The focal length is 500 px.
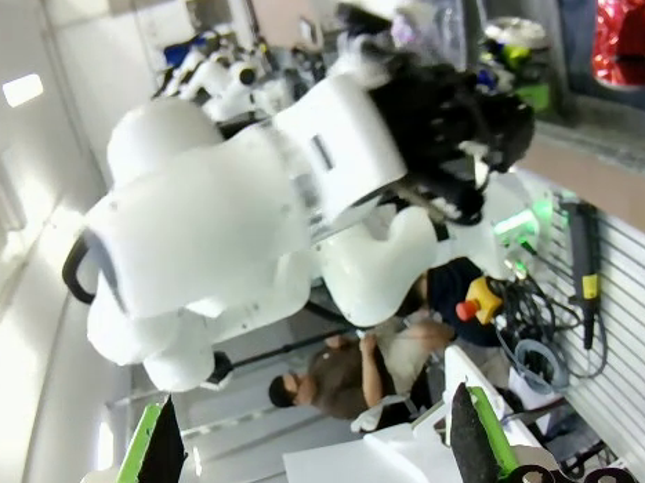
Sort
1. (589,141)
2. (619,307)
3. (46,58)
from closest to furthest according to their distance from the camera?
(589,141), (619,307), (46,58)

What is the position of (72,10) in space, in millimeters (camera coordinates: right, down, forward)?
(-2723, -2641, 4738)

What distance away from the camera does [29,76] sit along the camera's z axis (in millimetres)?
3728

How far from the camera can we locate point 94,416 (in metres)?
3.090

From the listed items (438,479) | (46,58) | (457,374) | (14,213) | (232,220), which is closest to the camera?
(232,220)

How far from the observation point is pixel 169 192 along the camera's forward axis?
0.272 metres

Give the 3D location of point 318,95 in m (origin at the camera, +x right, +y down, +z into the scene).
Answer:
(-0.002, -0.077, 0.260)

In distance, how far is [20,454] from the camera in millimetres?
1997

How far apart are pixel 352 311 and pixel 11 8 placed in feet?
14.810

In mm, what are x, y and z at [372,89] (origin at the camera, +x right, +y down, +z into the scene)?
(31, -94, 300)

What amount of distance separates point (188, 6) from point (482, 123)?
5530 mm

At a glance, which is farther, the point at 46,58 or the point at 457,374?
the point at 46,58

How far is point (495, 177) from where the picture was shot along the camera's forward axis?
897 millimetres

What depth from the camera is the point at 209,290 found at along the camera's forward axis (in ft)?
0.960

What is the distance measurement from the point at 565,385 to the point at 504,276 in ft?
0.849

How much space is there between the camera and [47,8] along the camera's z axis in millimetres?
4660

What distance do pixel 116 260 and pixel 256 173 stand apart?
3.69 inches

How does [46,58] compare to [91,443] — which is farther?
[46,58]

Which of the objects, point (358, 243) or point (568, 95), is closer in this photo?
point (568, 95)

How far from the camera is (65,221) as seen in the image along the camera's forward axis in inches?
148.14

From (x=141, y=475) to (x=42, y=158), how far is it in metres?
4.167

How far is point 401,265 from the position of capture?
814 mm
